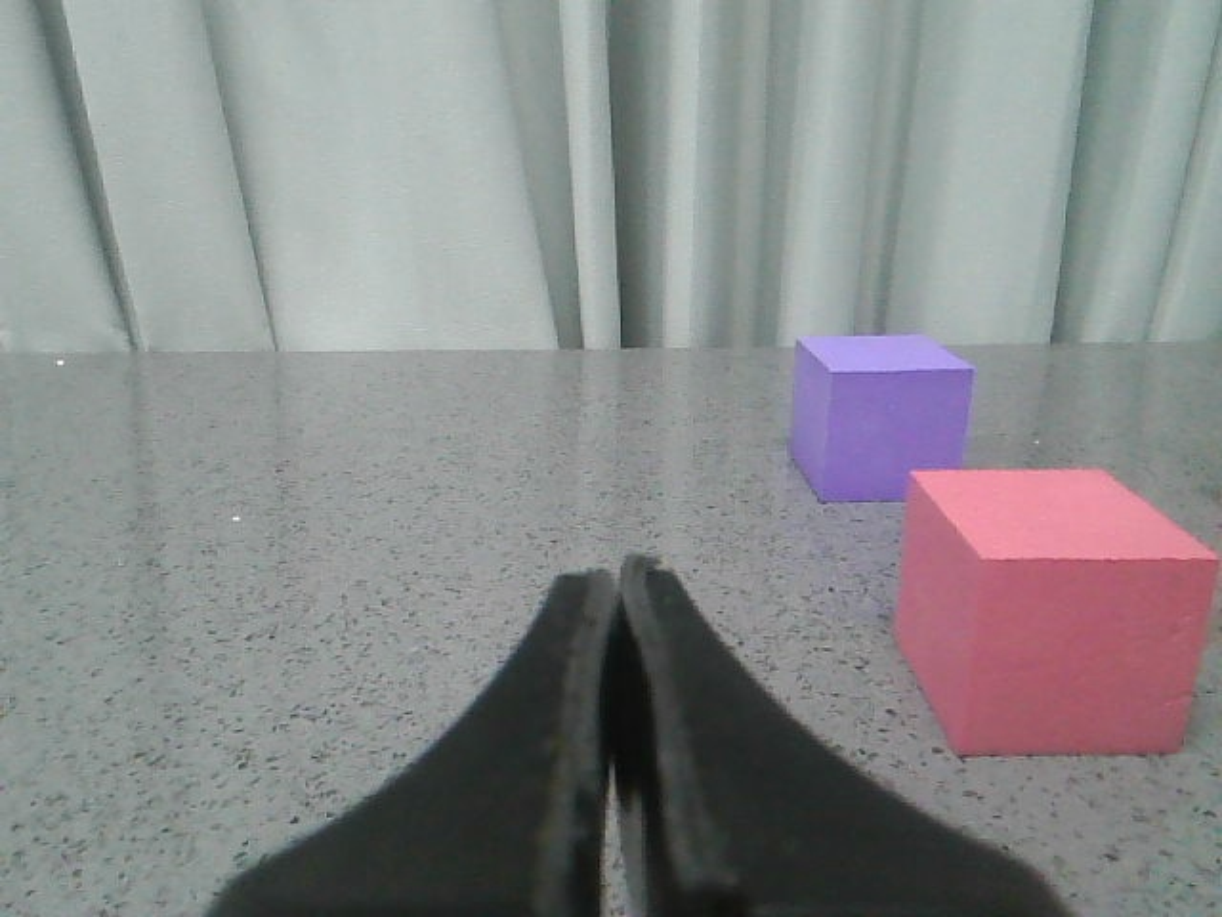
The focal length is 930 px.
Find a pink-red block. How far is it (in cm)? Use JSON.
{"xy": [1054, 612], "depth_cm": 23.8}
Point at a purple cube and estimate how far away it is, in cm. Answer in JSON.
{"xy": [881, 402], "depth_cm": 39.4}
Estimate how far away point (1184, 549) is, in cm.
23.8
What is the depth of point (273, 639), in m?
0.308
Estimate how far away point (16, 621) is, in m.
0.320
